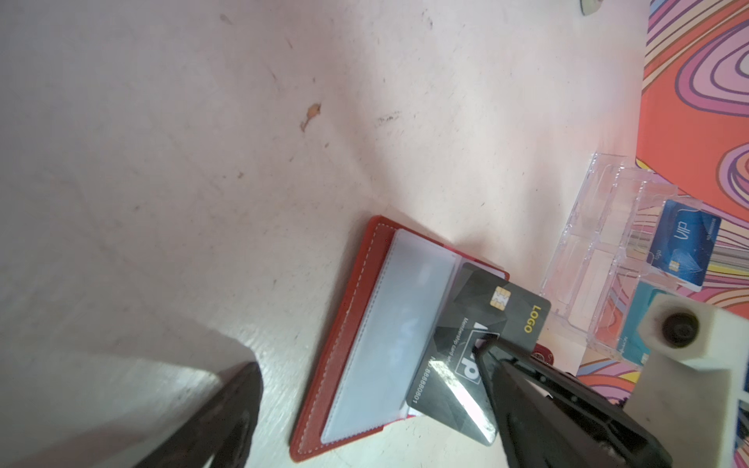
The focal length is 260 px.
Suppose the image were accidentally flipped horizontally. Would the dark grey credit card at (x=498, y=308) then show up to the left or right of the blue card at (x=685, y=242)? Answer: right
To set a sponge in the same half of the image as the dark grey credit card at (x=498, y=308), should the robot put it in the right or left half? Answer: right
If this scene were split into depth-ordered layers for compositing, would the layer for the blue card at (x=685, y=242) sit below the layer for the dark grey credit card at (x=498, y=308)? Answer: yes
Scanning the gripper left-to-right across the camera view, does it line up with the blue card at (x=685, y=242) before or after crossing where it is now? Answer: after
